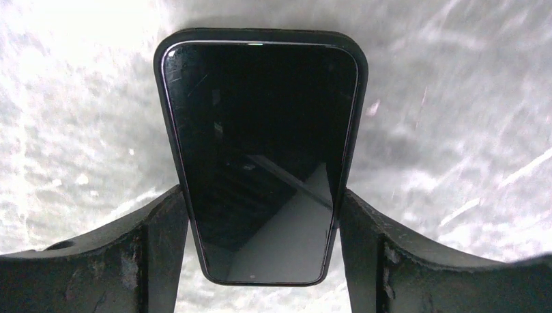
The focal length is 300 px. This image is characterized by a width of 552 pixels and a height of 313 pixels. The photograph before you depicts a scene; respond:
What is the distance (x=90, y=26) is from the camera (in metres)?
0.103

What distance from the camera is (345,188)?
0.135m

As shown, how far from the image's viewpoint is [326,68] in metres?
0.104

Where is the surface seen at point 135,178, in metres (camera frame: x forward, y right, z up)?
(0.148, -0.071, -0.011)

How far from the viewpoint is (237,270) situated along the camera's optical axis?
0.171m

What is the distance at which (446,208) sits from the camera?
0.583 feet

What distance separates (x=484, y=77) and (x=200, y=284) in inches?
8.42

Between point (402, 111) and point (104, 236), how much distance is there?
0.125 meters

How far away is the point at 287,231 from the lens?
0.496 ft

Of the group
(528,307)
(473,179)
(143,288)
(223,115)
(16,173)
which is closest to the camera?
(528,307)

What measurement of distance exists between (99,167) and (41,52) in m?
0.056

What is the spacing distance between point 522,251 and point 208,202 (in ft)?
0.761

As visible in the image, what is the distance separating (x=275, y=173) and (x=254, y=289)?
13.6 centimetres

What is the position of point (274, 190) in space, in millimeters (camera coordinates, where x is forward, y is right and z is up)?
(135, -1, -15)

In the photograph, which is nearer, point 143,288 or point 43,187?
point 143,288

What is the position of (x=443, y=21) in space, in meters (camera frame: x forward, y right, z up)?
(0.109, 0.063, 0.050)

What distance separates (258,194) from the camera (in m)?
0.136

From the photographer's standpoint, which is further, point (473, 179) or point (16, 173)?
point (473, 179)

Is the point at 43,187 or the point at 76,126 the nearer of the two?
the point at 76,126

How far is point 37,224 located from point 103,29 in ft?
0.416

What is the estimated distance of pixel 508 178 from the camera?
0.163 m

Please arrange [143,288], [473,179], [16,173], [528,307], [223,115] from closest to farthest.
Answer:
[528,307] < [143,288] < [223,115] < [16,173] < [473,179]

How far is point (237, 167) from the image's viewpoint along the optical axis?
128 mm
